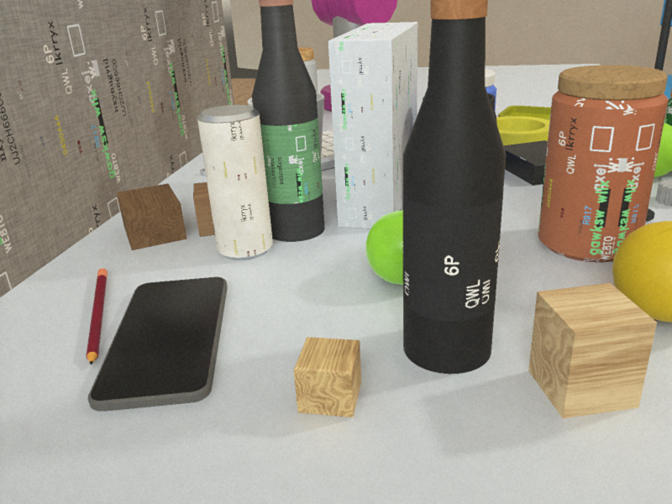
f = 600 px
| viewer distance to the can near (x=236, y=181) (centimeters) | 51.9 |
| the phone near (x=163, y=346) → the bottle near (x=288, y=128) length (centimeters) | 22.8 |
| depth at the block near (x=328, y=376) (centimeters) | 34.4 |
| the bottle near (x=288, y=128) range from camera (centimeters) | 53.9 |
| the spot at (x=303, y=358) depth estimate (centimeters) | 35.4 |
